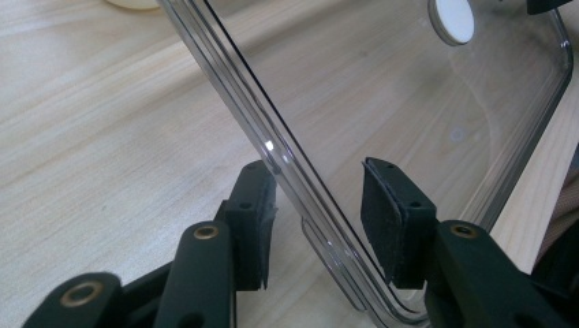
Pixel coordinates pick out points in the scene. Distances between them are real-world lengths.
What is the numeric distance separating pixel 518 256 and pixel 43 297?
0.716ft

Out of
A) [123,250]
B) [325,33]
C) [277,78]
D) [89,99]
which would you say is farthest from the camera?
[325,33]

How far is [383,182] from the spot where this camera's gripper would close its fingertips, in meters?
0.030

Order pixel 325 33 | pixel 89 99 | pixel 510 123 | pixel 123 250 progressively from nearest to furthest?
pixel 123 250 → pixel 89 99 → pixel 325 33 → pixel 510 123

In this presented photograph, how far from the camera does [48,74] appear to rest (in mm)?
141

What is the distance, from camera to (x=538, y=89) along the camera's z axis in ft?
0.830

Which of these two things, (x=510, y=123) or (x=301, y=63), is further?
(x=510, y=123)

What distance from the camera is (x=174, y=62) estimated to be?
162 millimetres

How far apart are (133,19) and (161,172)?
99 mm

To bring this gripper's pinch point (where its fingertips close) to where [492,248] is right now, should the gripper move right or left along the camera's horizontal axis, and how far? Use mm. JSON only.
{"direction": "right", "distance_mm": 34}

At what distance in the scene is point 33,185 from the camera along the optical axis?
11.8cm

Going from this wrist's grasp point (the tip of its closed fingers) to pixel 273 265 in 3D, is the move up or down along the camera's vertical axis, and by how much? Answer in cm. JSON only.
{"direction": "down", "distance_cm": 3.6}

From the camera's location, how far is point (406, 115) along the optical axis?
7.64 inches

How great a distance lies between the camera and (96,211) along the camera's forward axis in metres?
0.120

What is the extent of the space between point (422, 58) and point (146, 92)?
19.3cm

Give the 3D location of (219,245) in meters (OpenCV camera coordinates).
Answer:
(-0.016, 0.018, 0.066)

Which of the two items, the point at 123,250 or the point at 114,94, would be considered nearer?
the point at 123,250

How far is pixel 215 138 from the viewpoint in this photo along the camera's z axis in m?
0.148

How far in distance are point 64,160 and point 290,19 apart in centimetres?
15.7

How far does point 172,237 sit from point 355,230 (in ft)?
0.274

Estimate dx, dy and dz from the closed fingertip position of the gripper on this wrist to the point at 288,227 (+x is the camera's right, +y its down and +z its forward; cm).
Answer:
(-1.0, 1.9, 0.9)

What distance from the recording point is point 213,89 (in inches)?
6.31

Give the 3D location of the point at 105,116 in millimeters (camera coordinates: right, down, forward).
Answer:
(-86, -22, 138)

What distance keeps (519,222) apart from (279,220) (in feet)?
0.477

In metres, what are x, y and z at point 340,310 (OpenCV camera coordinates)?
(0.019, 0.054, 0.108)

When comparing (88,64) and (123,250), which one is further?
(88,64)

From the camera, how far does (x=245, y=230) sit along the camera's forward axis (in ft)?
0.243
